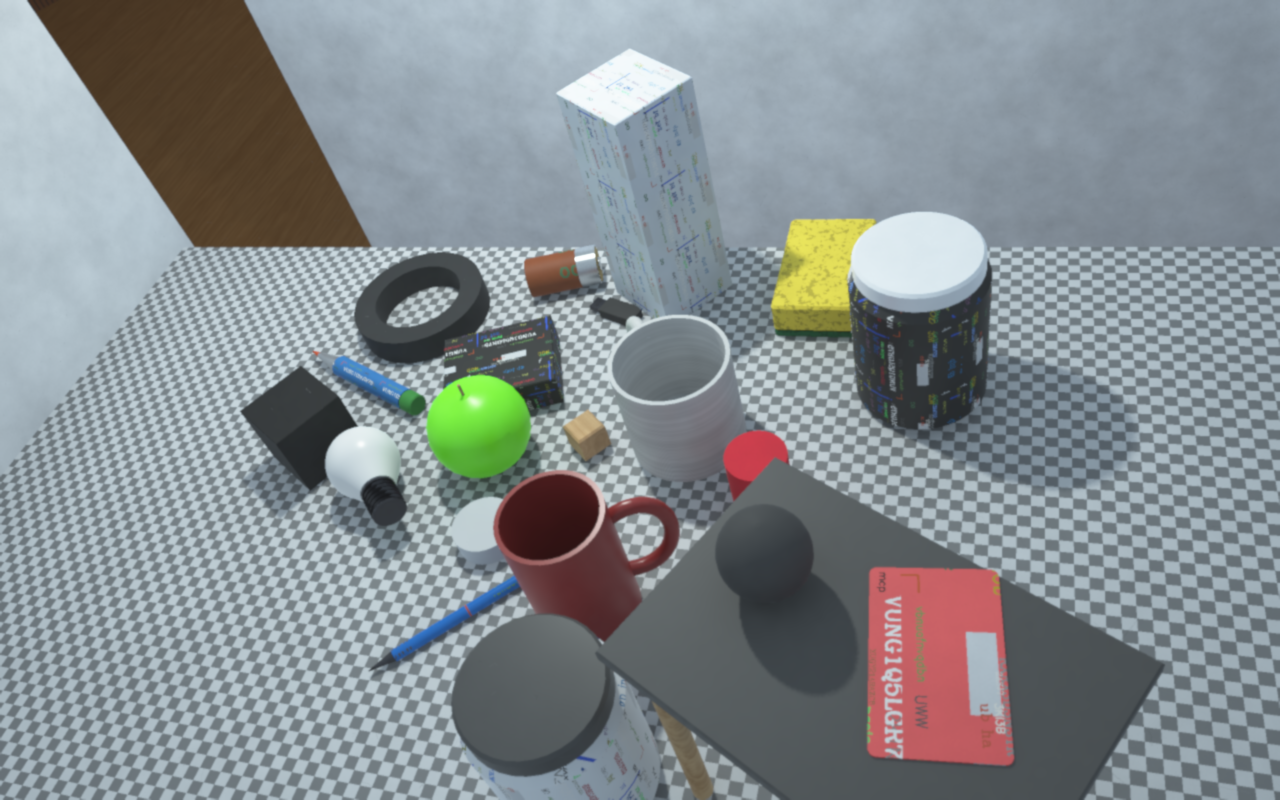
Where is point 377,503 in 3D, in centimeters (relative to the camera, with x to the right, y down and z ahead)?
(-18.1, 7.1, 70.2)

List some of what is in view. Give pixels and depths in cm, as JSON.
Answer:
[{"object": "marker", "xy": [374, 383], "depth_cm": 81.7}, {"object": "cap", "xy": [477, 531], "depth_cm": 69.3}]

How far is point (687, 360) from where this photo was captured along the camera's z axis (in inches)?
28.67

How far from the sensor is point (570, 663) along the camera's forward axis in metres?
0.499

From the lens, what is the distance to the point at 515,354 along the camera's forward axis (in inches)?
31.05

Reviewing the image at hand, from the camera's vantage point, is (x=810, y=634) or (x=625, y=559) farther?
(x=625, y=559)

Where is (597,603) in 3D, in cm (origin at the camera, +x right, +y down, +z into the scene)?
(-2.5, 11.9, 59.6)

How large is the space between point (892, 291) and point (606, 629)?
26.7 cm

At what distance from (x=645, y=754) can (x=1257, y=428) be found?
1.414 ft

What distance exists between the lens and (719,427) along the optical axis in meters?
0.677

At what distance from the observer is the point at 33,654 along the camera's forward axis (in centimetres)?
72.5

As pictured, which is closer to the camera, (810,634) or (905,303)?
(810,634)

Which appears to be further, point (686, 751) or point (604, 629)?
point (604, 629)

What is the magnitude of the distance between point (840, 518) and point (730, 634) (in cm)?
7.7

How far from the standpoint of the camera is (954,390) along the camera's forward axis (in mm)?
659

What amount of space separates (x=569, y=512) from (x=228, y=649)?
0.866 ft

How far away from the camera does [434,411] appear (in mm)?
714

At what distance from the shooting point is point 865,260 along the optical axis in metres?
0.632
